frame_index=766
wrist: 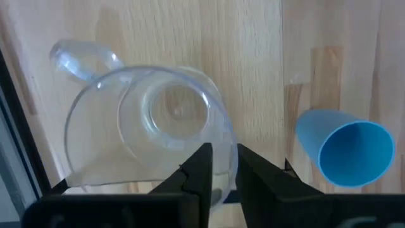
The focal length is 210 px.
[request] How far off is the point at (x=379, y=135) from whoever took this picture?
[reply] ~0.219 metres
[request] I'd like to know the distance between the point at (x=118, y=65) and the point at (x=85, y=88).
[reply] ~0.031 metres
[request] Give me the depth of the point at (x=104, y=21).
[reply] ~0.145 metres
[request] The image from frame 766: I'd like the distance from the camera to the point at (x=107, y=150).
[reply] ~0.173 metres
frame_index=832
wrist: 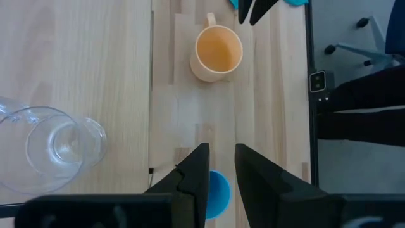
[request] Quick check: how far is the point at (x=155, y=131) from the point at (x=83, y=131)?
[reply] ~0.170 metres
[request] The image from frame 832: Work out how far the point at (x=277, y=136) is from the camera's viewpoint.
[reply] ~0.465 metres
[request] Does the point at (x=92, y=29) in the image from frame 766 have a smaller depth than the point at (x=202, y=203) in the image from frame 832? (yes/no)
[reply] No
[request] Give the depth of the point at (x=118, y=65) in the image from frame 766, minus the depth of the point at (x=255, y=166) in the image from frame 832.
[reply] 0.077 metres
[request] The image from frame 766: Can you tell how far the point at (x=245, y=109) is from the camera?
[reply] ~0.160 metres
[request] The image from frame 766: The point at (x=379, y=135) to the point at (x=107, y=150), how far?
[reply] ~0.274 metres
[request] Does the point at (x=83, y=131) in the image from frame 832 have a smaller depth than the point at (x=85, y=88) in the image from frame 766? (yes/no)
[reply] No
